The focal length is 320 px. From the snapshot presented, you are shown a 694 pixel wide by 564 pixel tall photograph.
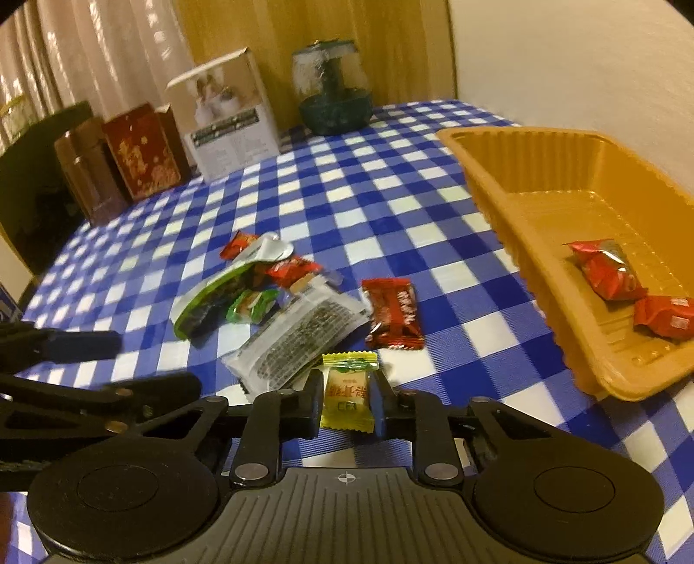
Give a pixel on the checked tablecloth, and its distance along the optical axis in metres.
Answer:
(356, 191), 0.333 metres

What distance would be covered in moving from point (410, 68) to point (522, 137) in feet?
1.327

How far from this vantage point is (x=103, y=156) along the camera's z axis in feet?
1.304

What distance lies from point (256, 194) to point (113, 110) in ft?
4.225

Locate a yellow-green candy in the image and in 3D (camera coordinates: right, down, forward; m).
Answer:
[348,397], at (0.001, 0.042, 0.134)

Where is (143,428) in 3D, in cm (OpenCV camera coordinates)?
(-5.0, 3.2, 6.5)

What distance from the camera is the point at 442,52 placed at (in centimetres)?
49.4

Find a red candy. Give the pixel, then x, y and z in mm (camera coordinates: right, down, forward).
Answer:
[291,267], at (-40, -23, 234)

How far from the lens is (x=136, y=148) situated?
1.340 ft

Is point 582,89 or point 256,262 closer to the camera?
point 256,262

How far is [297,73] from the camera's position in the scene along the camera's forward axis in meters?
0.413

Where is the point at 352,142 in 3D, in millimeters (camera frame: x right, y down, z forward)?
(10, -233, 444)

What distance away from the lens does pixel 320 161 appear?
411mm

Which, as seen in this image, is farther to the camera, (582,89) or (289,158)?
(289,158)

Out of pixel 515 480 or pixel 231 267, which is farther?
pixel 231 267

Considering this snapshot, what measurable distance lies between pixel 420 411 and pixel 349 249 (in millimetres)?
194

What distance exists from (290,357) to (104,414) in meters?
0.109

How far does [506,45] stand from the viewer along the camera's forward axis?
0.356 m

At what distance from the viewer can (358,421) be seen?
5.41 inches

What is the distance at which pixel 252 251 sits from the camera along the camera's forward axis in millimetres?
246
